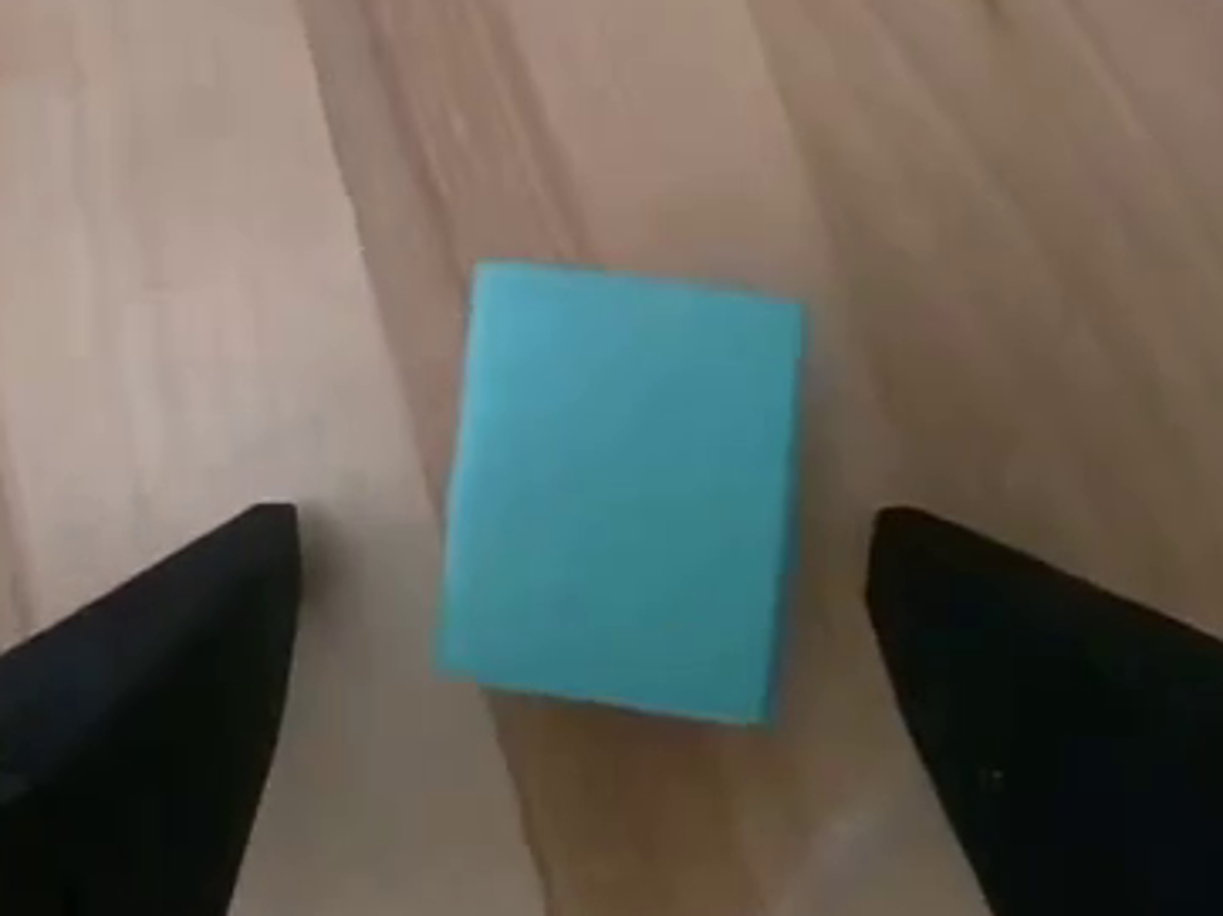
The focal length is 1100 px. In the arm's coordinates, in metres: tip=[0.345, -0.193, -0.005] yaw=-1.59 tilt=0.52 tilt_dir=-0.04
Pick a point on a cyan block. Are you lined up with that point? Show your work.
Cyan block: pixel (619, 481)
Where the gripper would land: (586, 575)
Error right in the image ≈ 0.002 m
Error up in the image ≈ 0.008 m
Image right, in the arm's axes = (cos(yaw), sin(yaw)) = (cos(-1.59), sin(-1.59)) = (-0.019, -1.000)
Image up, in the arm's axes = (-sin(yaw), cos(yaw)) = (1.000, -0.019)
Move = error right × image right + error up × image up = 0.002 × (-0.019, -1.000) + 0.008 × (1.000, -0.019) = (0.008, -0.002) m
New position = tip + move = (0.345, -0.193) + (0.008, -0.002) = (0.353, -0.195) m
Distance to move = √(0.008² + (-0.002)²) = 0.008 m
Lined up (within 0.02 m)? 0.008 < 0.02, so yes
